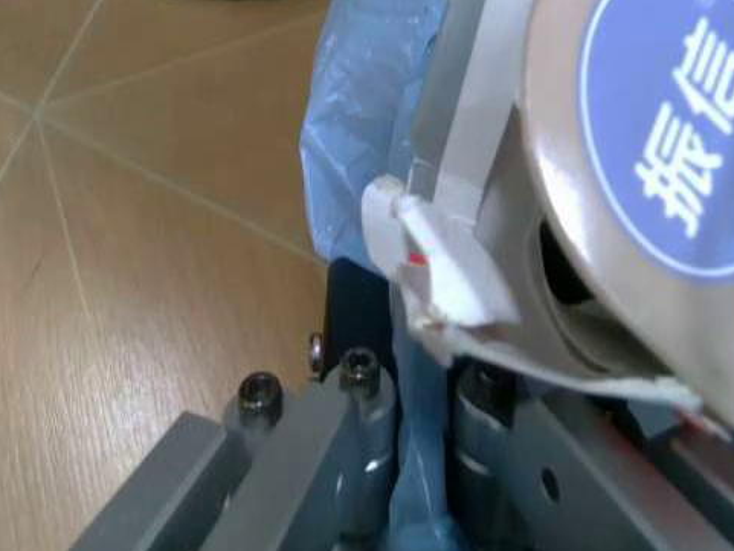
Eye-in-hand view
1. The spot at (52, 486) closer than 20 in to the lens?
Yes
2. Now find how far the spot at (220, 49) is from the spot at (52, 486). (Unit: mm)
About 234 mm
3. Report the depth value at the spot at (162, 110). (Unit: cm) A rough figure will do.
About 33 cm
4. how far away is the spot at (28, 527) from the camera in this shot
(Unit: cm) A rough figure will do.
About 26 cm
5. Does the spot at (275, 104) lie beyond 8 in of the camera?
Yes
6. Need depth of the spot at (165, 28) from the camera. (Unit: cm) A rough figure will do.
About 35 cm
